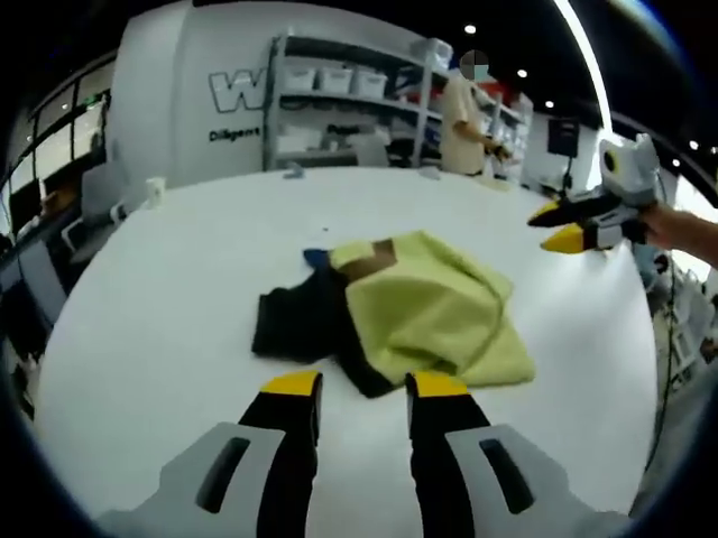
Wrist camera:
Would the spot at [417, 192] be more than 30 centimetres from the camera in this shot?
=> Yes
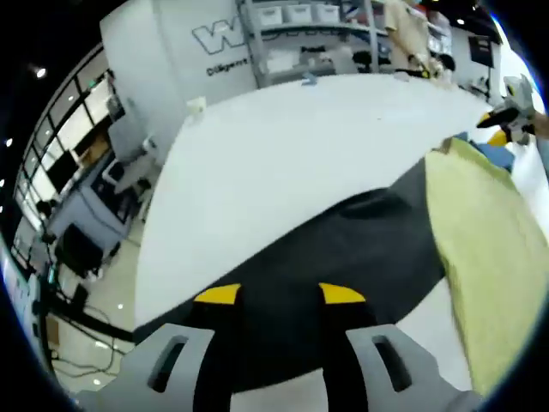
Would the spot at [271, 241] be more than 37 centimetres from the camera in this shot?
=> No
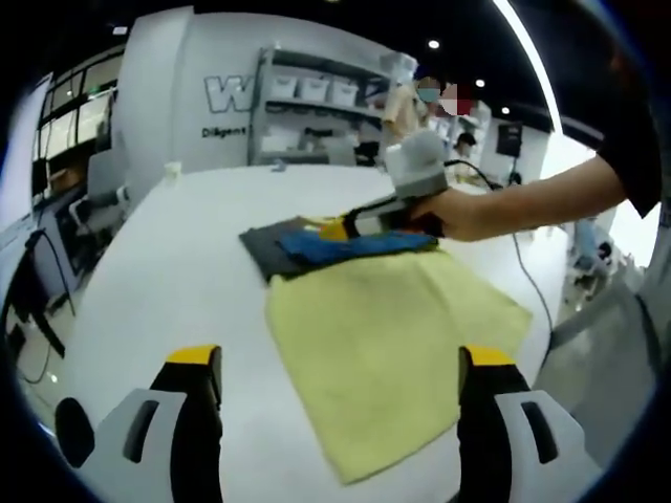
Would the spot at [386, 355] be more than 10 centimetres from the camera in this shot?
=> Yes
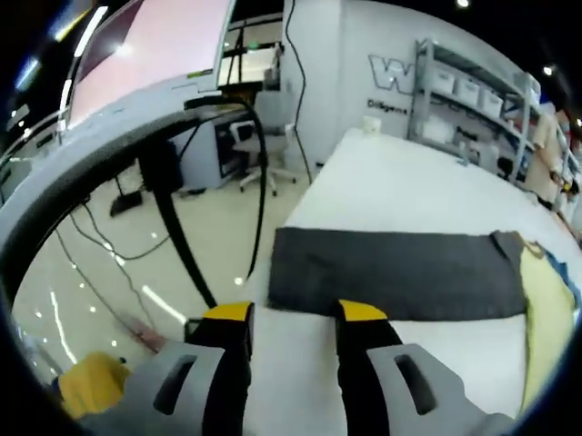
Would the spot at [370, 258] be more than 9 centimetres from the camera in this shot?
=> Yes
